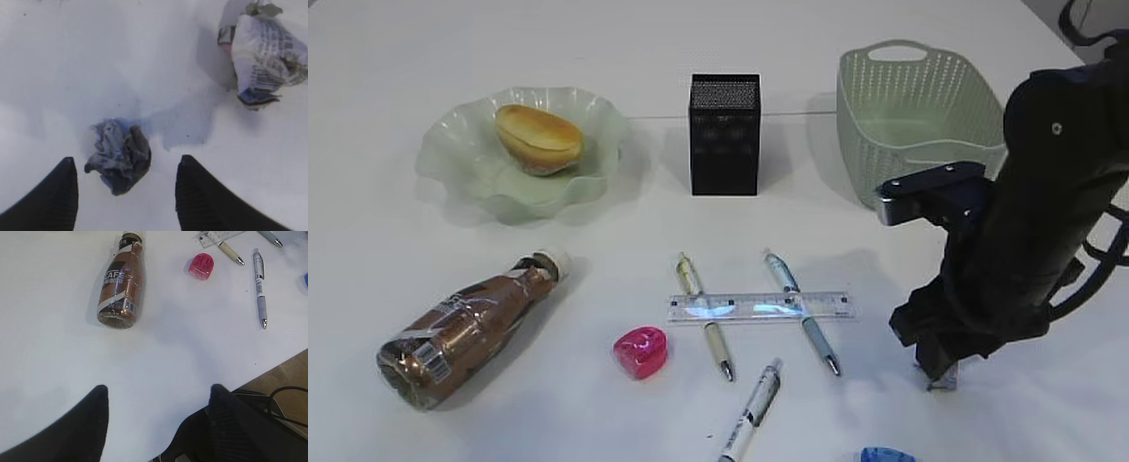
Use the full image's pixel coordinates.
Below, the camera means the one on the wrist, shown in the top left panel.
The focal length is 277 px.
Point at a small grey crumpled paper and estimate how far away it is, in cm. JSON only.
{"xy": [119, 154], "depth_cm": 12.0}
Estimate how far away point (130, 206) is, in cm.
15.5
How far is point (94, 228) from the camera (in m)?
0.159
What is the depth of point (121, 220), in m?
0.158
